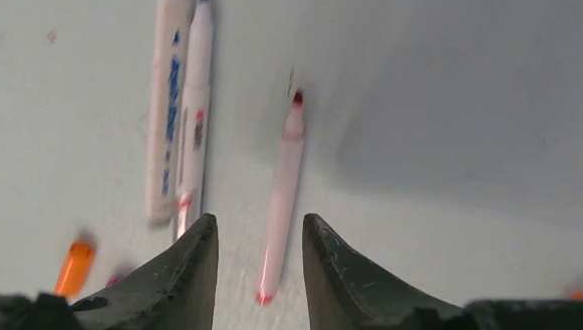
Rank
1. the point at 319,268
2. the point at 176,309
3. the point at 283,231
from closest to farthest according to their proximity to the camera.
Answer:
the point at 176,309 < the point at 319,268 < the point at 283,231

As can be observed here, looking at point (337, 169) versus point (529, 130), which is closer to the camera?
point (529, 130)

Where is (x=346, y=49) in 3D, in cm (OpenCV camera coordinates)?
(1.8, -3.8, 14.4)

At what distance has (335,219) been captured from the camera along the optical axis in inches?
6.46

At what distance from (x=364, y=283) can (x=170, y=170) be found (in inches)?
4.17

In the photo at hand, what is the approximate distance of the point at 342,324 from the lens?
0.089 metres

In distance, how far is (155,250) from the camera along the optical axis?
193mm

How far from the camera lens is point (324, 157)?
0.158 m

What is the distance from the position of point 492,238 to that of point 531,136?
36mm

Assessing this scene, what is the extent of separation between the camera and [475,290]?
158 mm

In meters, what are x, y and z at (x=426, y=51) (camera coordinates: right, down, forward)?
(0.042, -0.035, 0.138)

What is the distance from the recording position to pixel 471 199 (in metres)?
0.148

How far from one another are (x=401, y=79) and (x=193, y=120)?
0.246ft

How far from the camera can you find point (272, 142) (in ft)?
0.529

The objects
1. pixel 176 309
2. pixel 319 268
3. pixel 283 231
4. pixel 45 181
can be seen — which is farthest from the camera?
pixel 45 181

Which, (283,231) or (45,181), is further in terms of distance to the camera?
(45,181)

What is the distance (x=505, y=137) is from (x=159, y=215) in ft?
0.426

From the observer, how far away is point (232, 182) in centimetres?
17.1

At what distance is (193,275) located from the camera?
4.15 inches

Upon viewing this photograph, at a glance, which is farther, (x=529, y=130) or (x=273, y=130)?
(x=273, y=130)

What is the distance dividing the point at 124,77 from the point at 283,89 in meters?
0.066

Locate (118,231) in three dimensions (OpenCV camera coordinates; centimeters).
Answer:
(-8.1, 3.1, 19.6)

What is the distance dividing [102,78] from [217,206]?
0.070 m
